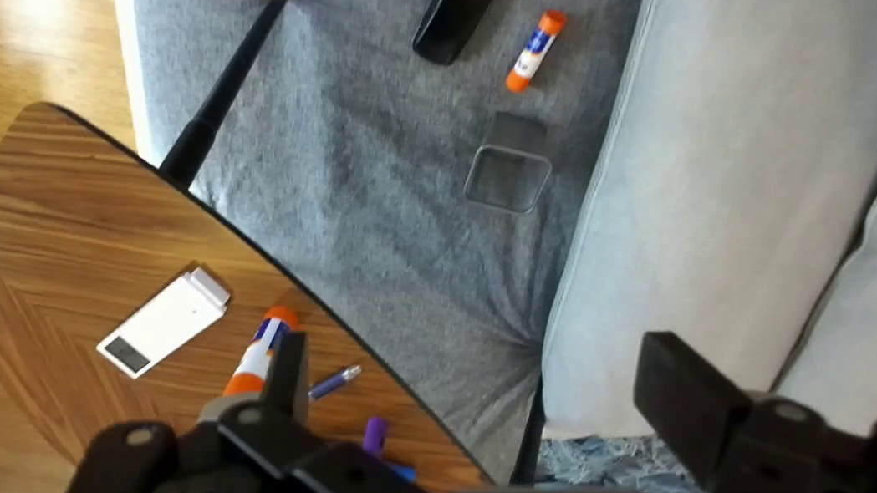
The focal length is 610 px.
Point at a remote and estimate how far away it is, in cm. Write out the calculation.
Position in the image: (164, 322)
Endpoints: (147, 302), (182, 344)
Size in pixels = sqrt((182 - 147)^2 + (344 - 302)^2) = 55 px
Real size: about 4.5 cm
Distance from the camera = focal length * real size / size in pixels = 610 * 4.5 / 55 = 49.9 cm
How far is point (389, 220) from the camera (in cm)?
96.4
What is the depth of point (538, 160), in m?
0.800
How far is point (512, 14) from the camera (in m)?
0.767
